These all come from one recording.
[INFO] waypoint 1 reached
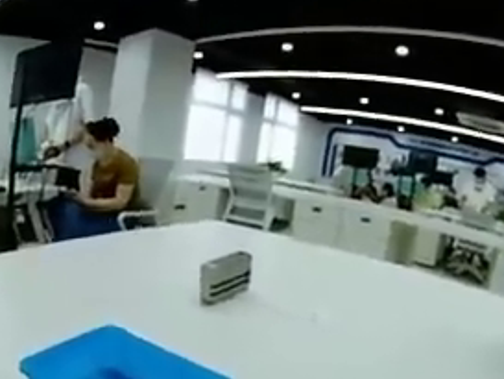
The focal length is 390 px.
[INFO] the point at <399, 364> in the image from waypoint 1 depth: 45.3 centimetres
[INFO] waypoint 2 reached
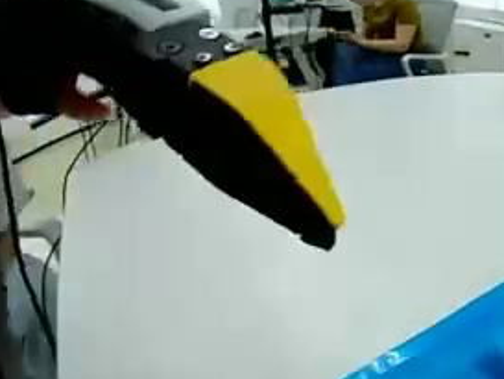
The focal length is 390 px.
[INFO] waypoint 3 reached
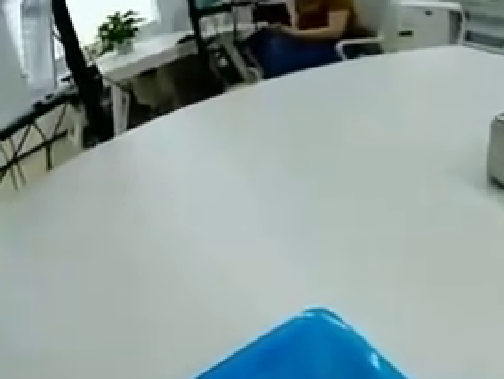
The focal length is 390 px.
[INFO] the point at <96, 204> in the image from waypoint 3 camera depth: 42.8 centimetres
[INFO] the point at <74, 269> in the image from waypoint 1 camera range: 71.1 centimetres
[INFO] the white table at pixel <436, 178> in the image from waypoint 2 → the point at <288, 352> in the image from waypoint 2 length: 25.3 centimetres
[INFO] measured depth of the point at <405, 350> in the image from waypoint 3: 18.5 centimetres
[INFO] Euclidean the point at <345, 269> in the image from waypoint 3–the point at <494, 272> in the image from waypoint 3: 10.2 centimetres
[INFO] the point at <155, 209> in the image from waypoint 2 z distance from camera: 39.9 centimetres
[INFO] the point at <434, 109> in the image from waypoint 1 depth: 485.3 centimetres
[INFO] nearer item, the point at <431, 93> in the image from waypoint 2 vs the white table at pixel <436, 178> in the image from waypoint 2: The white table at pixel <436, 178> in the image from waypoint 2
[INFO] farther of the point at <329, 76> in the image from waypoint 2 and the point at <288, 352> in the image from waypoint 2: The point at <329, 76> in the image from waypoint 2
